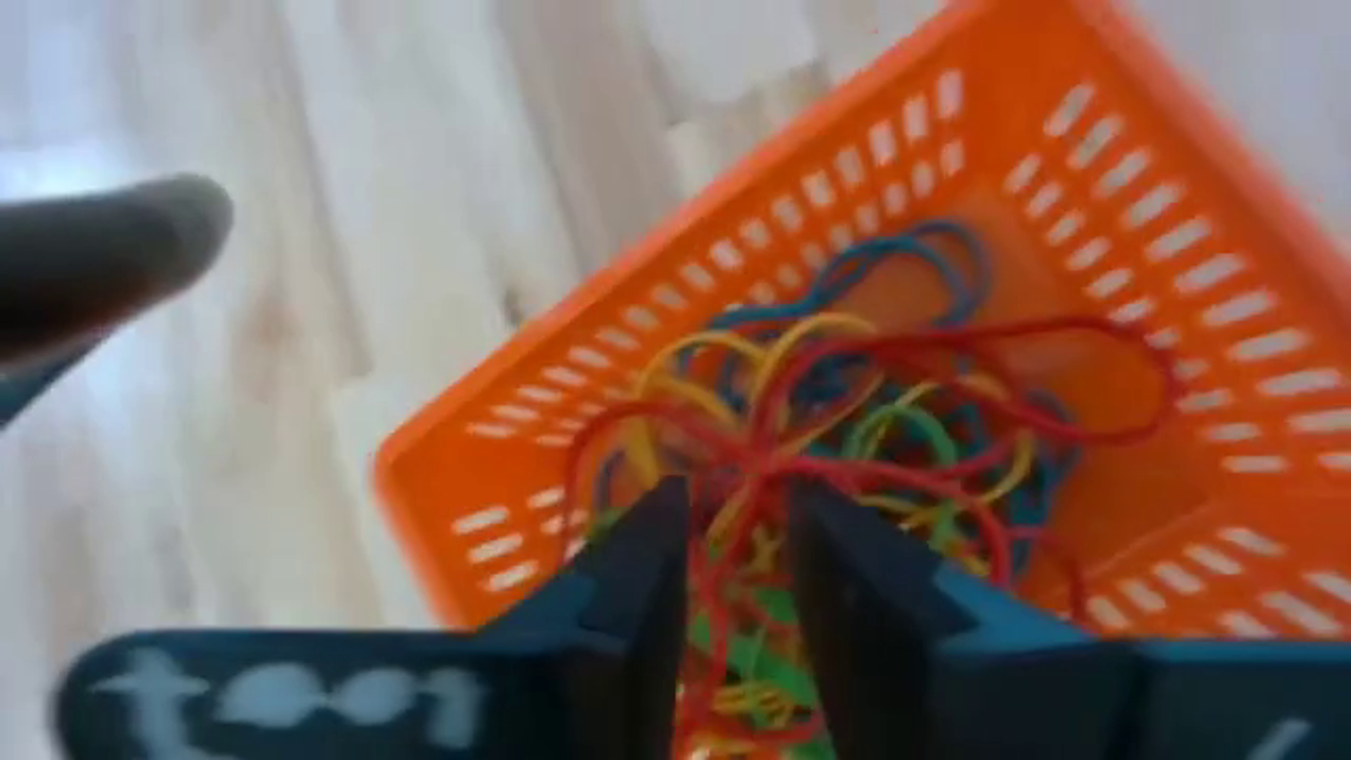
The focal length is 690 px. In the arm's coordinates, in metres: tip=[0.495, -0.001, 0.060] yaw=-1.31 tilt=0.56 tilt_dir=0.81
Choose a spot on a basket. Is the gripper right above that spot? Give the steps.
Basket: at (1024, 127)
Going straight down, the gripper lands at: (780, 498)
Gap right in the picture: about 0.049 m
Gap up in the picture: about 0.073 m
Picture right, in the arm's axes = (cos(yaw), sin(yaw)) = (cos(-1.31), sin(-1.31)) = (0.258, -0.966)
Picture up, in the arm's axes = (-sin(yaw), cos(yaw)) = (0.966, 0.258)
Move = gap right * picture right + gap up * picture up = 0.049 * (0.258, -0.966) + 0.073 * (0.966, 0.258) = (0.083, -0.029) m
New position = tip + move = (0.495, -0.001) + (0.083, -0.029) = (0.578, -0.030) m
Length of the move = sqrt(0.083^2 + (-0.029)^2) = 0.088 m
Lined up (within 0.02 m)? 0.088 >= 0.02, so no
